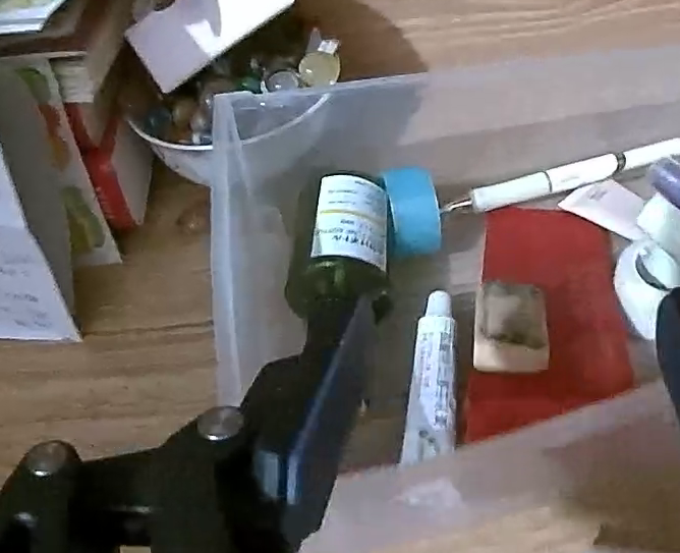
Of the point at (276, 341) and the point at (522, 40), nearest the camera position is the point at (276, 341).
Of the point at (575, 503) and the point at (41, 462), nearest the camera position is the point at (41, 462).
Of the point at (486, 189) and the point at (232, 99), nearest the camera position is the point at (232, 99).
